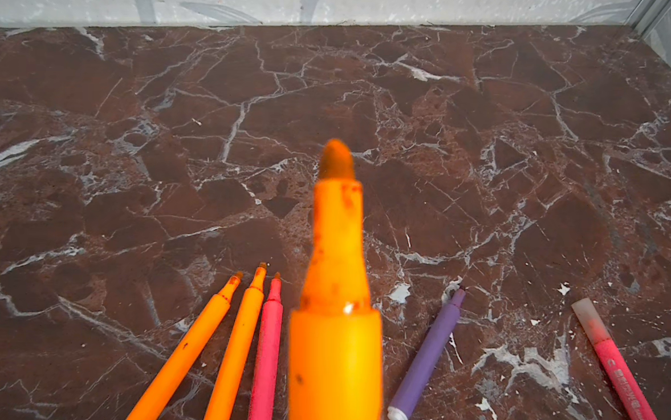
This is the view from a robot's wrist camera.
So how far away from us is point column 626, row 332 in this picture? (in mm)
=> about 331 mm
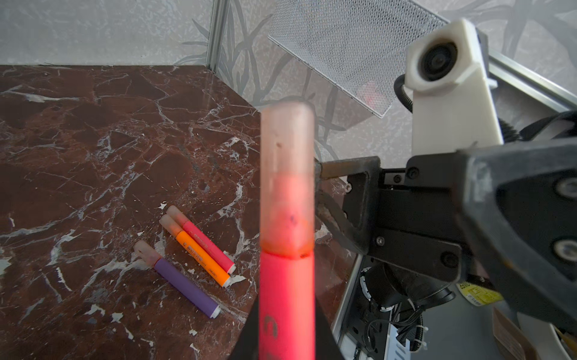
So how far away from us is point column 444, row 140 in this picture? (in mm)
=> about 126 mm
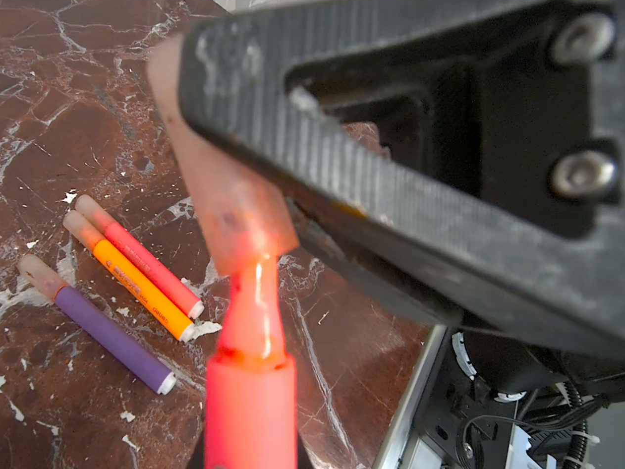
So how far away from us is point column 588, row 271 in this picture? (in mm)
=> about 57 mm
